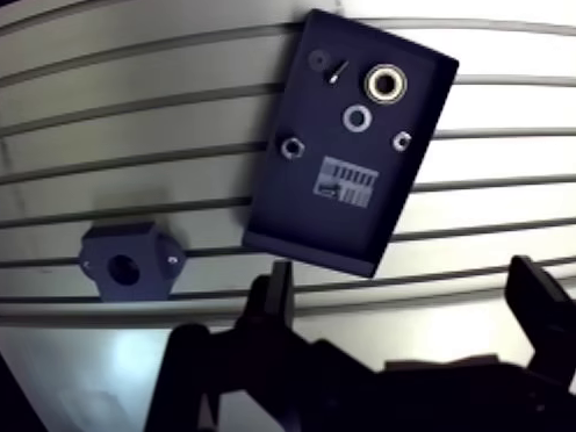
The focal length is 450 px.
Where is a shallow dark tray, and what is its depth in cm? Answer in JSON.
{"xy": [322, 228], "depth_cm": 41.2}
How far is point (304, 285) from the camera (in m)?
0.454
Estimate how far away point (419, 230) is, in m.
0.425
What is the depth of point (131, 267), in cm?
41.9
